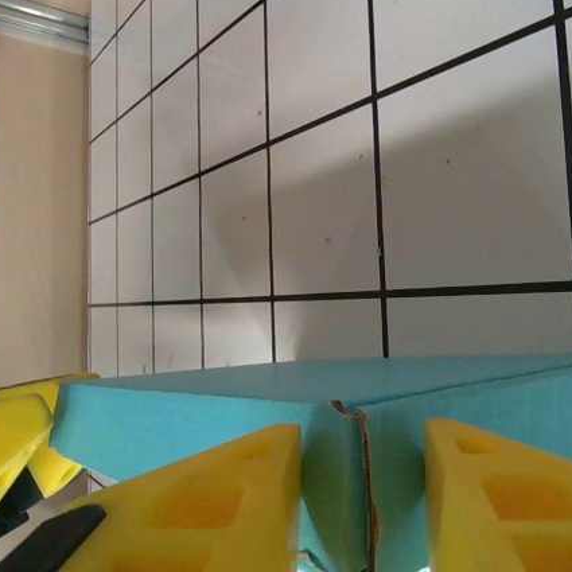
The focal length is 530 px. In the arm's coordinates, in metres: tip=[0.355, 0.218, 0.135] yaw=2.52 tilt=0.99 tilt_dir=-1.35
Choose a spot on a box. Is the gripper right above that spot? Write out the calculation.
Box: pixel (513, 397)
Spot straight below the gripper: (361, 450)
Gap right in the picture: about 0.007 m
Gap up in the picture: about 0.006 m
Picture right, in the arm's axes = (cos(yaw), sin(yaw)) = (cos(2.52), sin(2.52)) = (-0.813, 0.582)
Picture up, in the arm's axes = (-sin(yaw), cos(yaw)) = (-0.582, -0.813)
Move = gap right * picture right + gap up * picture up = 0.007 * (-0.813, 0.582) + 0.006 * (-0.582, -0.813) = (-0.009, -0.001) m
New position = tip + move = (0.355, 0.218) + (-0.009, -0.001) = (0.346, 0.217) m
Distance to move = sqrt((-0.009)^2 + (-0.001)^2) = 0.009 m
Lined up (within 0.02 m)? 0.009 < 0.02, so yes
